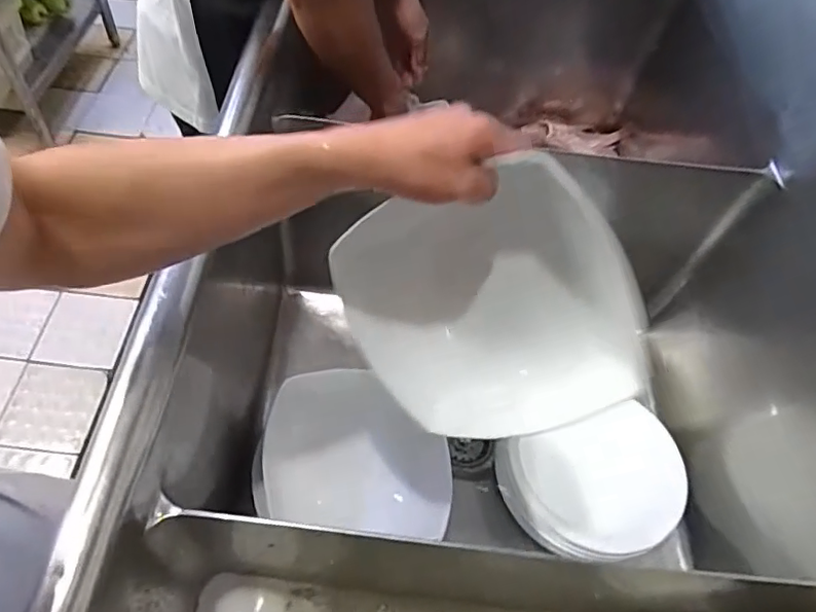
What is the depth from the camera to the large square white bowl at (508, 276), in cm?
47.0
